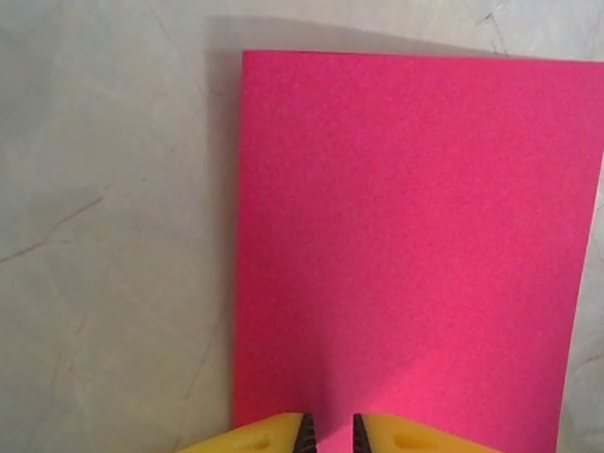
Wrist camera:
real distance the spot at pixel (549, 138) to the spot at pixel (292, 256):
6 cm
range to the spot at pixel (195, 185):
7 cm
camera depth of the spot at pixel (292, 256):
8 cm
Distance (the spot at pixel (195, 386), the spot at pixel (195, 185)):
3 cm
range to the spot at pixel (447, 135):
9 cm
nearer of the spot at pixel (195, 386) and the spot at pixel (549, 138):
the spot at pixel (195, 386)
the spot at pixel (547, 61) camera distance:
10 cm
